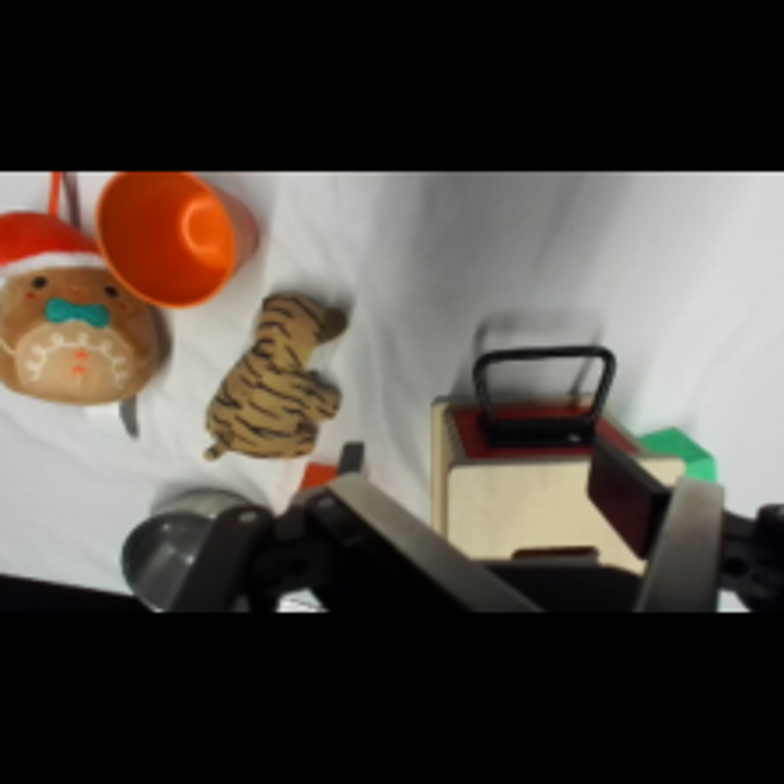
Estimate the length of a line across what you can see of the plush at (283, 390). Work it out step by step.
Real size ≈ 12.2 cm
Edge pixels: (248, 456), (328, 308)
Size in the image = √((328 − 248)² + (456 − 308)²) = 168 px
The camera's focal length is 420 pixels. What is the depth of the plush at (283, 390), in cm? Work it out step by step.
Distance from the camera = focal length × real size / size in the image = 420 × 12.2 / 168 = 30.5 cm
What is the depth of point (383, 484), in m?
0.395
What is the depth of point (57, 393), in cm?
28.4
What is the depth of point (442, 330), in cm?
34.2
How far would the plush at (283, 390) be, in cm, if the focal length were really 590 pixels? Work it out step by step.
Distance from the camera = focal length × real size / size in the image = 590 × 12.2 / 168 = 42.8 cm
